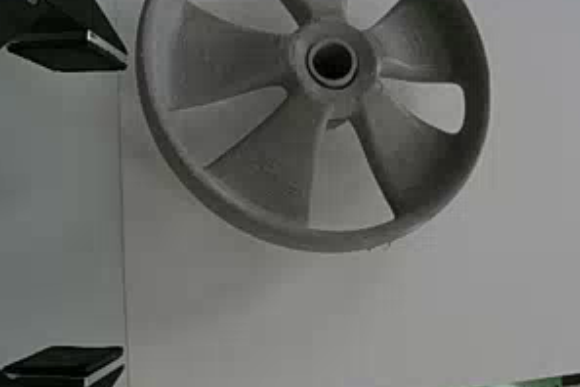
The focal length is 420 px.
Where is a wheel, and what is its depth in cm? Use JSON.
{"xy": [206, 59], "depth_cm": 32.7}
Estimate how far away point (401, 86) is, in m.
0.447
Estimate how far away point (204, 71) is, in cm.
32.6
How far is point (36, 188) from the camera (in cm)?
39.4
